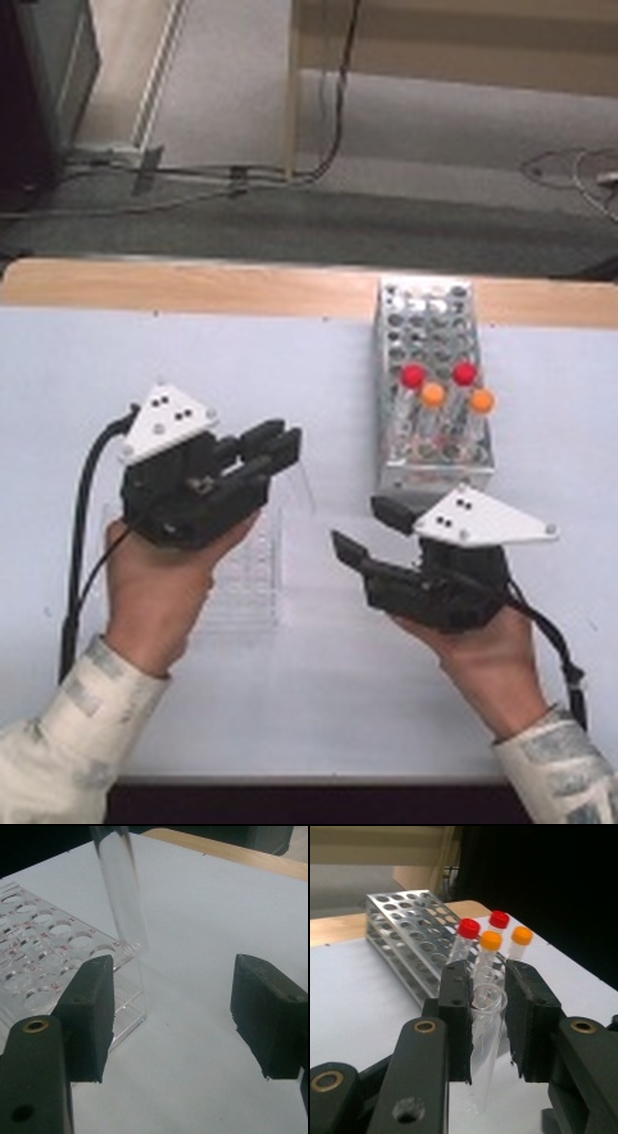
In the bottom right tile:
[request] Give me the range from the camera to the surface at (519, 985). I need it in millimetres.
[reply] 94 mm
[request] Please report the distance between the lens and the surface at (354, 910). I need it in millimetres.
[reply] 1853 mm
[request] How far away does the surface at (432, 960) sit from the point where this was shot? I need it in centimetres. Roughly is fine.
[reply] 31 cm
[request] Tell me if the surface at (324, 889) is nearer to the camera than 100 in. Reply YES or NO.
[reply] YES
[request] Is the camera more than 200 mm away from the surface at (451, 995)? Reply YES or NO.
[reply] NO
